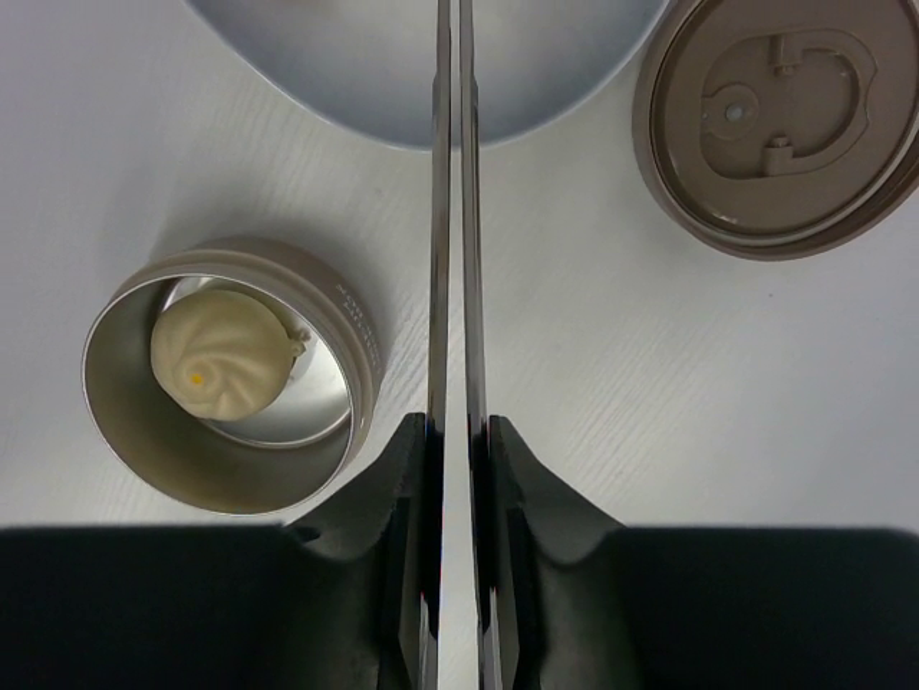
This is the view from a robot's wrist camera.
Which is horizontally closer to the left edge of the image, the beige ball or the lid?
the beige ball
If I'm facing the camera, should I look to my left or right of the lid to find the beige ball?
right
